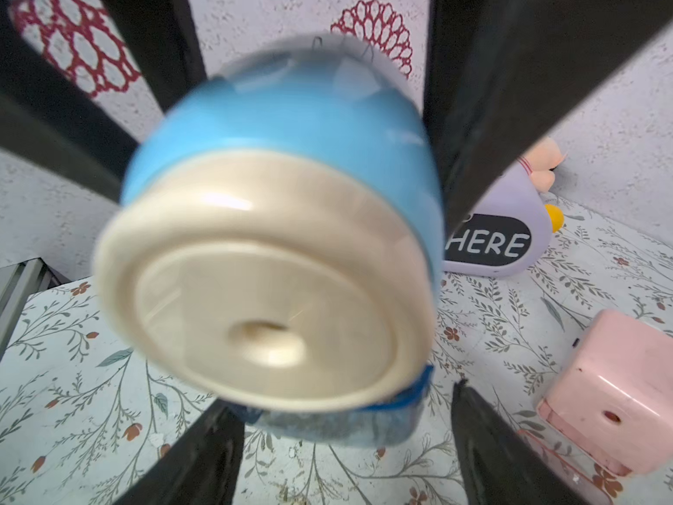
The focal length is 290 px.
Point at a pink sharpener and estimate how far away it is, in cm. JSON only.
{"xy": [621, 402], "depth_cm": 15.7}
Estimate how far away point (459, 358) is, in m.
0.257
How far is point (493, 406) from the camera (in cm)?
22.6
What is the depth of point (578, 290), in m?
0.317
